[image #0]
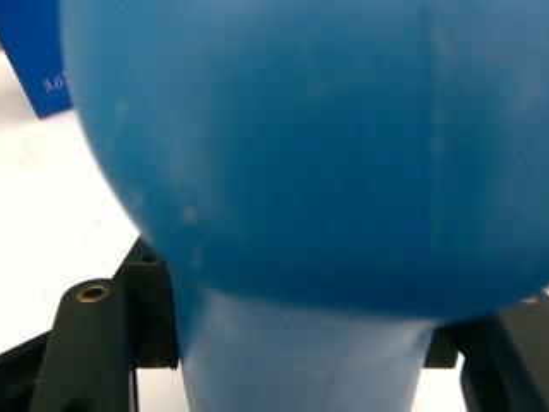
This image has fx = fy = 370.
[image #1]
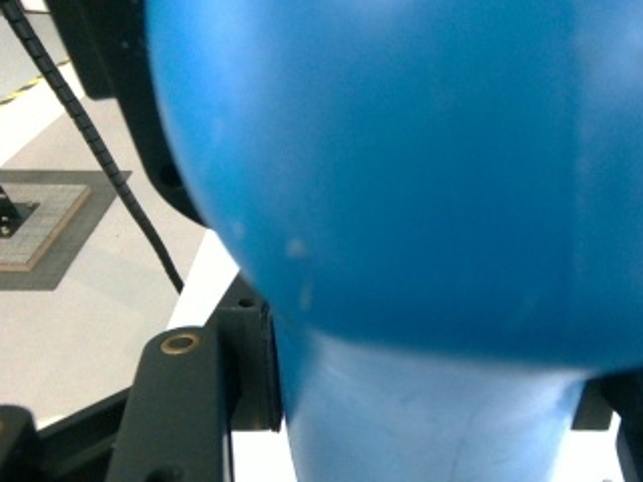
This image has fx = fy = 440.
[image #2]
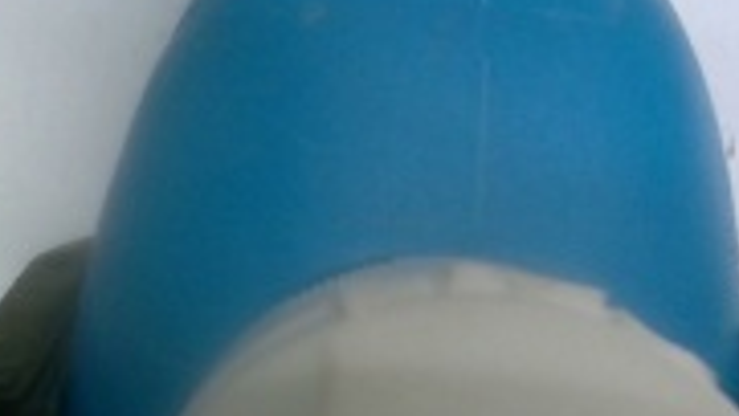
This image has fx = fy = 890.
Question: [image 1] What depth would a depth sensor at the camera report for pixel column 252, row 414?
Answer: Approx. 3.3 inches.

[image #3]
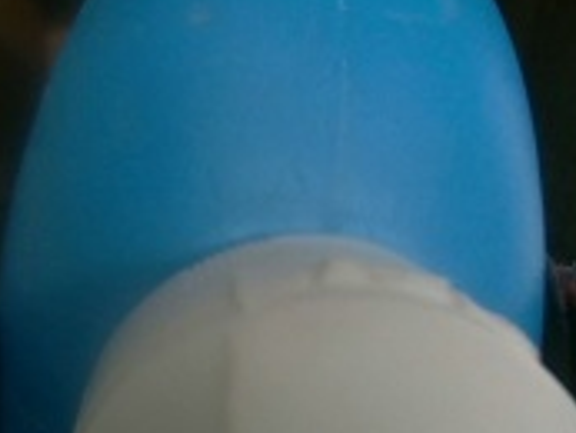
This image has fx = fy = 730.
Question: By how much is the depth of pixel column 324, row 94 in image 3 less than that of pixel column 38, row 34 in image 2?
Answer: 15.0 inches.

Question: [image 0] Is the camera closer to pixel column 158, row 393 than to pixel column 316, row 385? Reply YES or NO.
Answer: NO.

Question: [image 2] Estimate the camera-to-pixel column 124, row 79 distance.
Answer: Approx. 17.9 inches.

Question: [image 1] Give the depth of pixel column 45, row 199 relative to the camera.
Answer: Approx. 48.0 inches.

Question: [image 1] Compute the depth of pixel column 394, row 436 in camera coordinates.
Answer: Approx. 2.5 inches.

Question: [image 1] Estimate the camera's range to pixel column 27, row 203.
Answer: Approx. 47.8 inches.

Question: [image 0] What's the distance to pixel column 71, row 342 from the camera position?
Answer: Approx. 2.3 inches.

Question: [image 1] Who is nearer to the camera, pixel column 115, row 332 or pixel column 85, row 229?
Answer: Pixel column 115, row 332.

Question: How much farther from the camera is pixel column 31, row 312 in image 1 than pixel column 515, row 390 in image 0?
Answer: 36.5 inches.

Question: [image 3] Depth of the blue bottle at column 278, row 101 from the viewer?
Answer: Approx. 2.6 inches.

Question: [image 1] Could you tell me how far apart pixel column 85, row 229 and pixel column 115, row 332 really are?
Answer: Approx. 14.3 inches.

